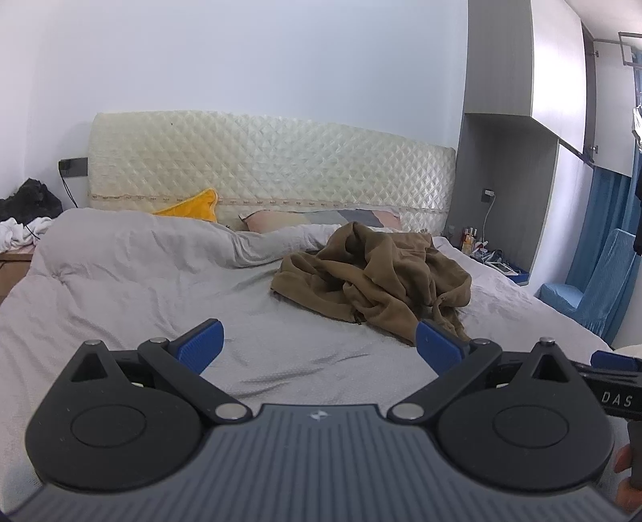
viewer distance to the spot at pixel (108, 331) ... 49.4cm
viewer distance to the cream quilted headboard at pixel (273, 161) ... 120.7cm
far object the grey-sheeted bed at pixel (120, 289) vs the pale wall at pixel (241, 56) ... The pale wall
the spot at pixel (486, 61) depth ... 122.6cm
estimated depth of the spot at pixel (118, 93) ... 95.4cm
